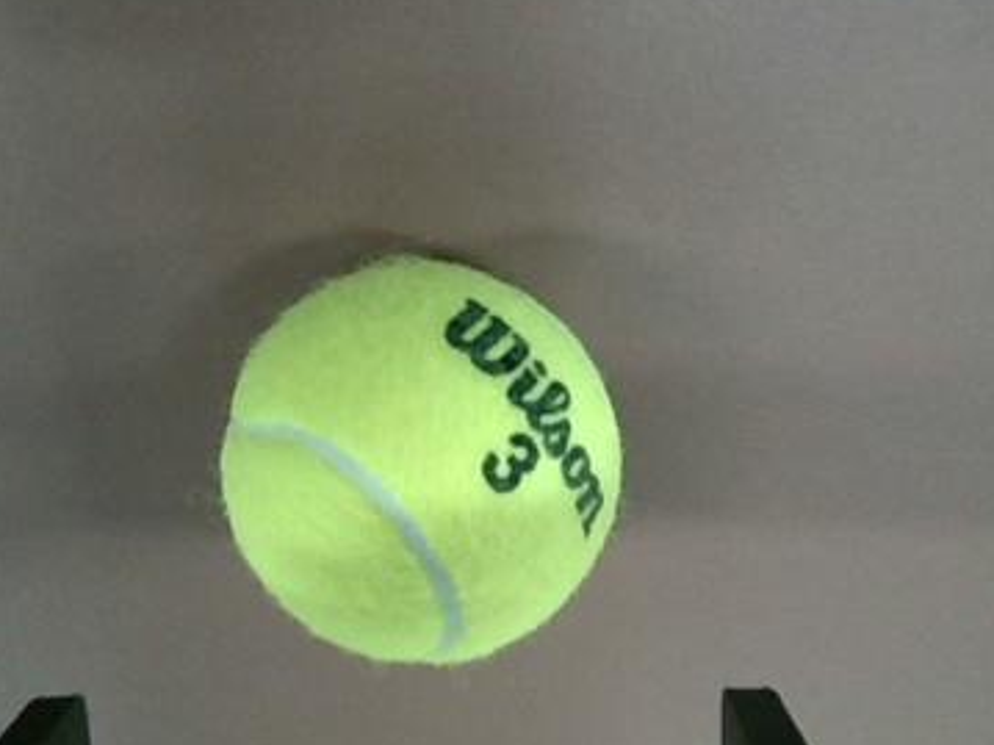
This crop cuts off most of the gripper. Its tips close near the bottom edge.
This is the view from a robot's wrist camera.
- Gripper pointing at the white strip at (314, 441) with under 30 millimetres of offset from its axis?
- No
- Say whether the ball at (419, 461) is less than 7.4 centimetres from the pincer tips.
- Yes
